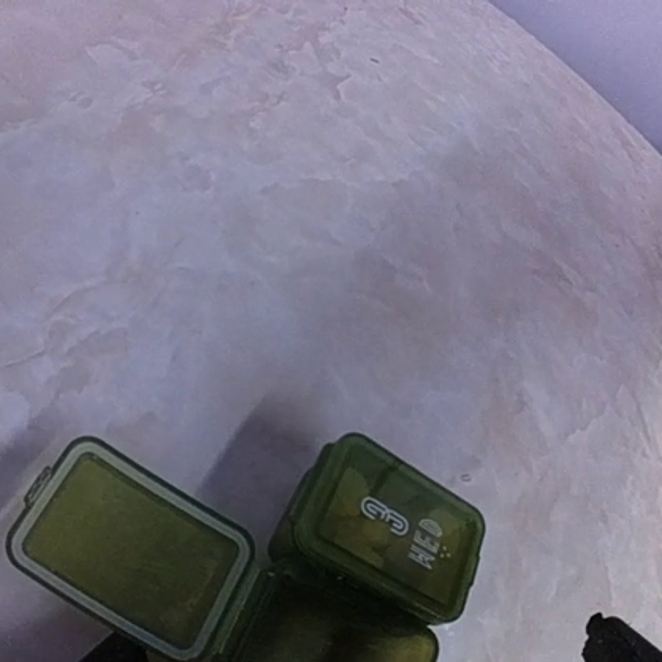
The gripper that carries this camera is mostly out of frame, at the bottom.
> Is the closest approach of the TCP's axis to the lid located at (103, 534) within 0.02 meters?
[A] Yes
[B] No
[B]
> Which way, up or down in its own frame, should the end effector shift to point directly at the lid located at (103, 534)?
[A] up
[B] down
[A]
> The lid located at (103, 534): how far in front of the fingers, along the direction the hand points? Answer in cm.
0.6 centimeters
